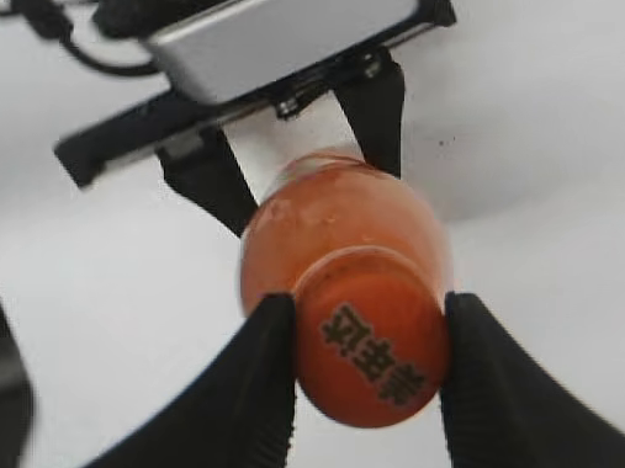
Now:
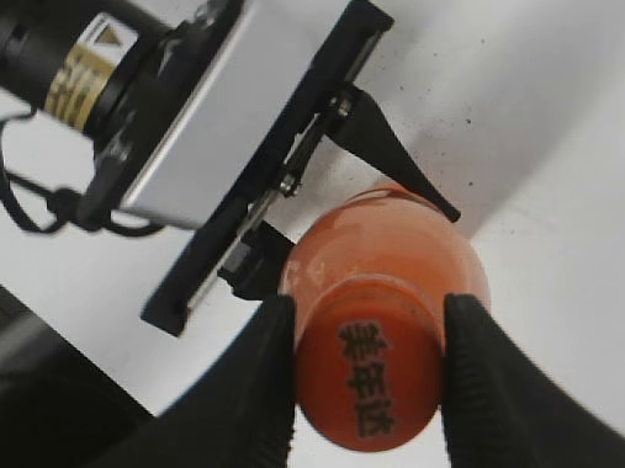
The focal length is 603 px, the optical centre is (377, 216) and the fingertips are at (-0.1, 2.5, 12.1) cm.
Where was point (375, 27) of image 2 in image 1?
[438, 16]
